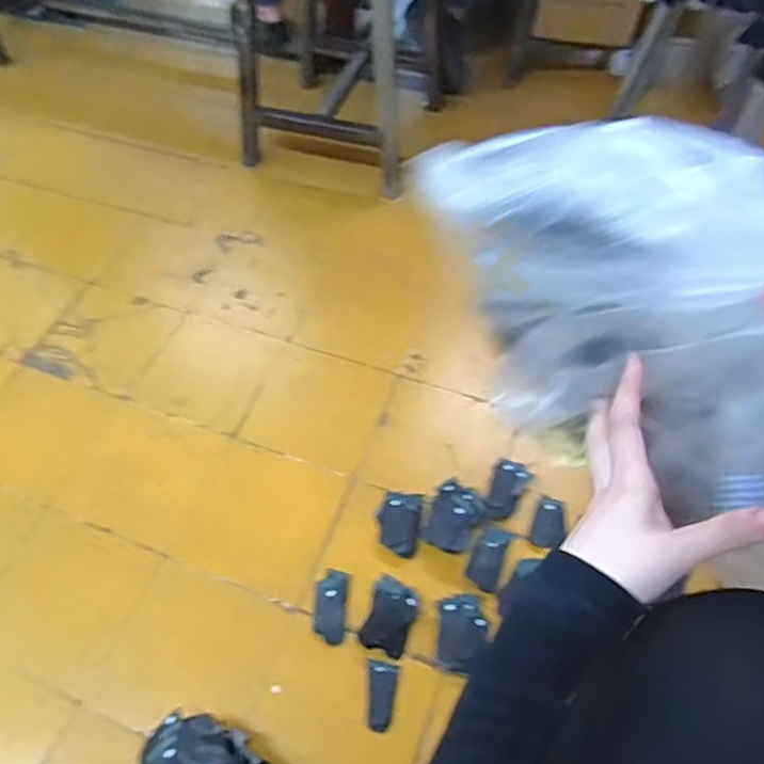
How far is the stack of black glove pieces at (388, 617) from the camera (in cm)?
80.1
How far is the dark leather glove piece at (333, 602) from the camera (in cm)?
81.5
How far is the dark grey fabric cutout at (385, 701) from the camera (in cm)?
76.3
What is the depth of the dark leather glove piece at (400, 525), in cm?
86.5
